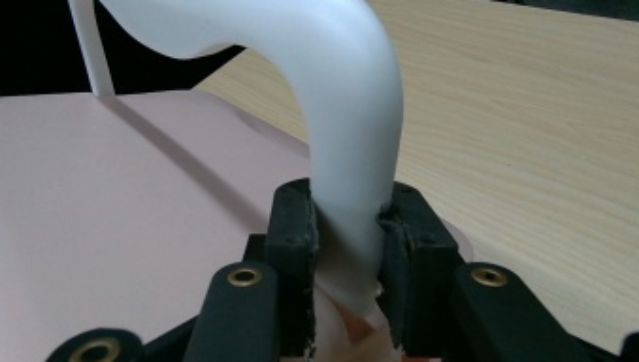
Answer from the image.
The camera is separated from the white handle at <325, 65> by 2.9 inches.
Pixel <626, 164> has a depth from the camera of 13.0 inches.
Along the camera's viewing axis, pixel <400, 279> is 3.1 inches out.
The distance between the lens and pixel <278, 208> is 3.4 inches.
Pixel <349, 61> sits 2.9 inches from the camera.
